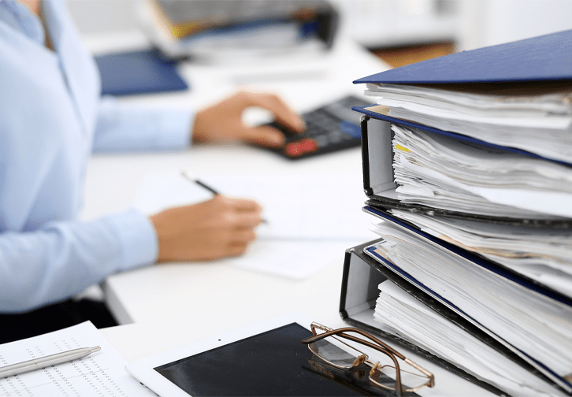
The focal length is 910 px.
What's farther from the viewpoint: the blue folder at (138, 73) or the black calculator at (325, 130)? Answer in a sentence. The blue folder is further away.
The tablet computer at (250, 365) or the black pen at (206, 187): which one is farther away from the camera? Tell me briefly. The black pen.
